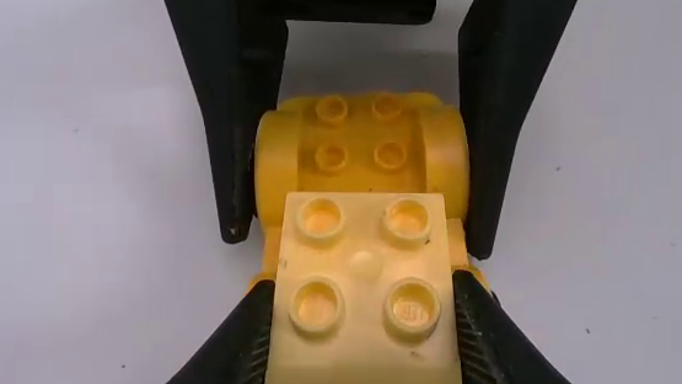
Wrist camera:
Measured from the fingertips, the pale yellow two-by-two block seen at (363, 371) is 1.8 cm away.
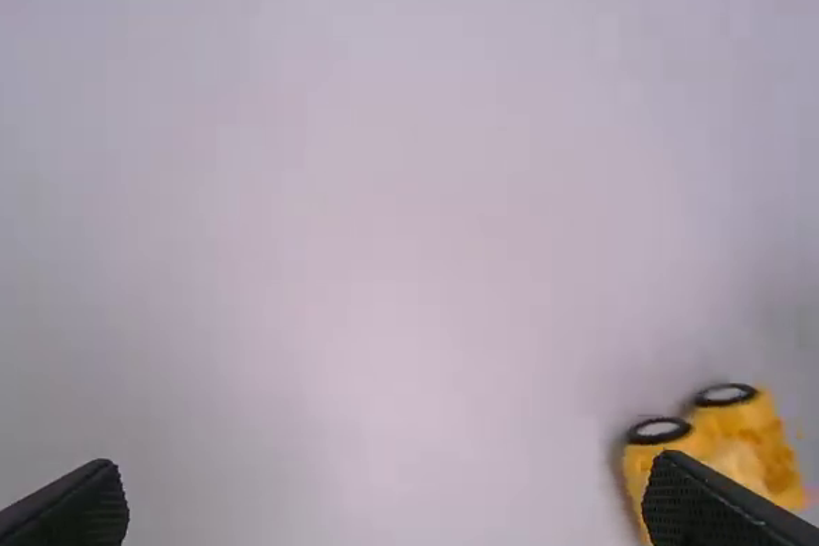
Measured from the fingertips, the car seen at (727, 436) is 22.9 cm away.
